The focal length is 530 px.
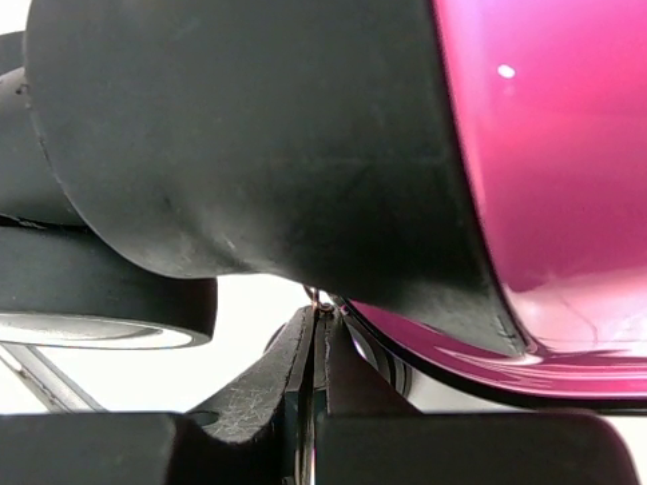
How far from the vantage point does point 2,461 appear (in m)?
0.032

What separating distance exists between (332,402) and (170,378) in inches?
9.31

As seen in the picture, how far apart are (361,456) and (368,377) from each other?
61 millimetres

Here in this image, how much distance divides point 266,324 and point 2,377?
7.71 inches

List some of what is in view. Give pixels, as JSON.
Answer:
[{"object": "black wheel housing", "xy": [242, 98]}]

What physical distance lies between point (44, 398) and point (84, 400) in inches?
1.37

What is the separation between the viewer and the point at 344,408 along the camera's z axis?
0.078m

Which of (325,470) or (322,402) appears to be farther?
(322,402)

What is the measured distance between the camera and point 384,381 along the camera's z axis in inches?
3.58

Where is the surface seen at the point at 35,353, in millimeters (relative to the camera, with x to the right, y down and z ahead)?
(-185, 71, 341)

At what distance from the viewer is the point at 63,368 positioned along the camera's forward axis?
32.8cm

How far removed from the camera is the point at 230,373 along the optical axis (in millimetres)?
282

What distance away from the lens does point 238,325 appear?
0.945 ft

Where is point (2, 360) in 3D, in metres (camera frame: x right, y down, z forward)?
(-0.212, 0.078, 0.351)

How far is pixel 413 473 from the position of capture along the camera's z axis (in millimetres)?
31

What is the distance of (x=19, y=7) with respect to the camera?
467 millimetres

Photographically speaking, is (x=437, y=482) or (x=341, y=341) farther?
(x=341, y=341)
